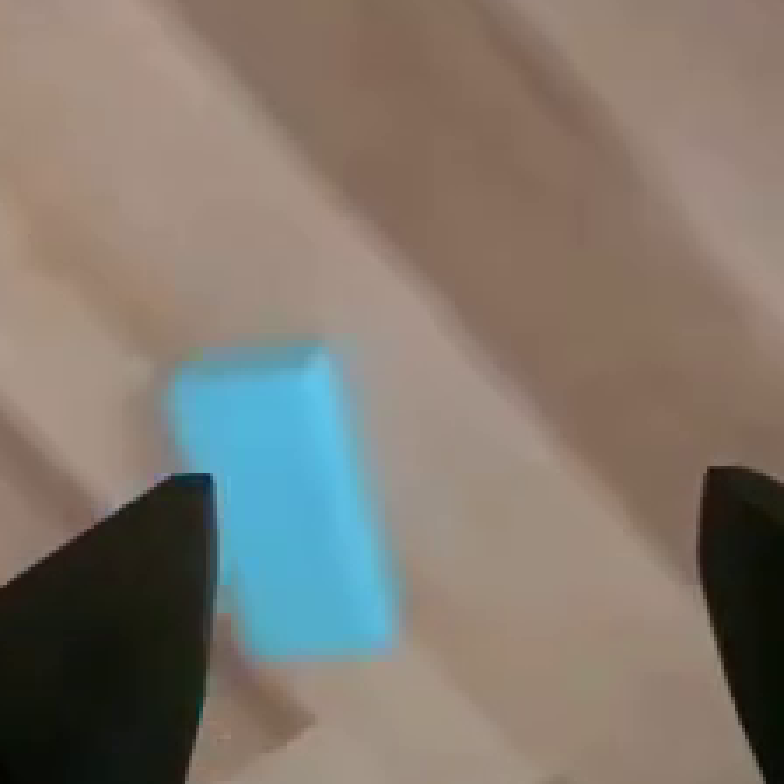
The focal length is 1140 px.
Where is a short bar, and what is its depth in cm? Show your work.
Position in the image: (285, 502)
Edge pixels: (243, 348), (324, 660)
Size in pixels = √((324 − 243)² + (660 − 348)²) = 322 px
Real size ≈ 6.7 cm
Depth = focal length × real size / size in pixels = 1140 × 6.7 / 322 = 23.7 cm
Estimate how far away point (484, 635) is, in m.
0.228
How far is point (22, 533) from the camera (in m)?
0.252
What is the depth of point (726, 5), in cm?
17.3
